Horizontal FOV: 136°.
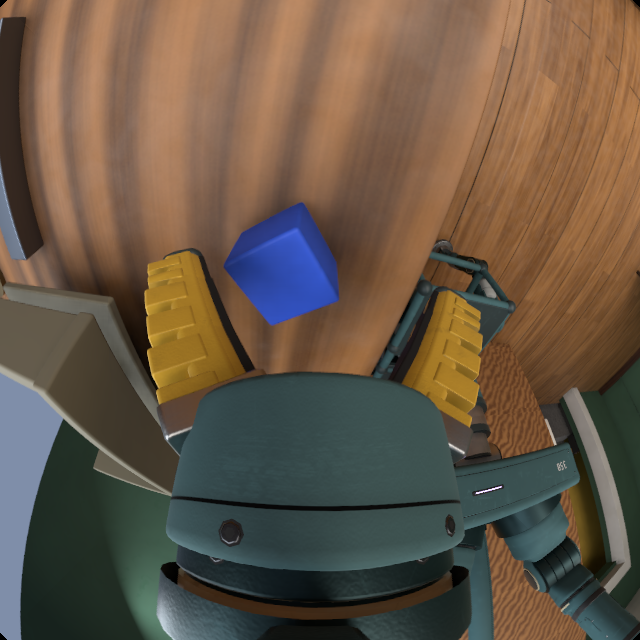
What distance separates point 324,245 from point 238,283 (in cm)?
5.1

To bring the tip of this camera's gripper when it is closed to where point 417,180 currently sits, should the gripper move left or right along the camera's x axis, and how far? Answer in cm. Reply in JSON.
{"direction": "right", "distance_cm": 5.3}

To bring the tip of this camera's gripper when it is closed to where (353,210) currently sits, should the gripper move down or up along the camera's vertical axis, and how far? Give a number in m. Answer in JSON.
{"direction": "up", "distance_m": 0.050}

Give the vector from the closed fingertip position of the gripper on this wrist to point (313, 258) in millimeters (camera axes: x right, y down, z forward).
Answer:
(-2, -18, 1)

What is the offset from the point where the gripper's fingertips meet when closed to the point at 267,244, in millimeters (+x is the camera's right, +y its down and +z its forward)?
(-22, -23, -5)

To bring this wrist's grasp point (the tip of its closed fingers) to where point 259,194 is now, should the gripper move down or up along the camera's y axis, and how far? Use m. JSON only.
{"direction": "up", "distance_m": 0.058}

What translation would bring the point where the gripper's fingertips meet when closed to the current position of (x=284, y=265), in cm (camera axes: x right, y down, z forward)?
(-1.6, -1.5, 0.3)

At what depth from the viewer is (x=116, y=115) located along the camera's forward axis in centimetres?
8.9

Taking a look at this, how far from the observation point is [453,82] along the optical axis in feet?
0.28

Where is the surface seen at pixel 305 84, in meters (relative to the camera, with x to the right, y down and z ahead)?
(-0.007, -0.110, 0.092)

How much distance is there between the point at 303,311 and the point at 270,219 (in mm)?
53

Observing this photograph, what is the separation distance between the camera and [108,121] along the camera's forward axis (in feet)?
0.29

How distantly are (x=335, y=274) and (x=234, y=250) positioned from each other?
55 mm

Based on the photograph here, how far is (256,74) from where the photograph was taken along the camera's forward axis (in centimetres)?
8.7

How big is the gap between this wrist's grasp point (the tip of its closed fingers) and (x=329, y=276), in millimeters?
18

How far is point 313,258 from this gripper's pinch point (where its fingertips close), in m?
0.02

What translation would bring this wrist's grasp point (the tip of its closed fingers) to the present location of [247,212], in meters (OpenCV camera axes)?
(-0.040, -0.050, 0.022)

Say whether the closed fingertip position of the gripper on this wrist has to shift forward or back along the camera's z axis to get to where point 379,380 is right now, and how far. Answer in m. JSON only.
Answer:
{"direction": "back", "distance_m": 0.070}

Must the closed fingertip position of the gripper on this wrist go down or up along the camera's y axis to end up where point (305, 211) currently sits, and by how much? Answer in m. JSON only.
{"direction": "up", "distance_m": 0.046}

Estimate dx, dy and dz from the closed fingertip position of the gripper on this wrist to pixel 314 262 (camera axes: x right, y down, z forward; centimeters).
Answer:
(-0.2, -1.6, 0.2)
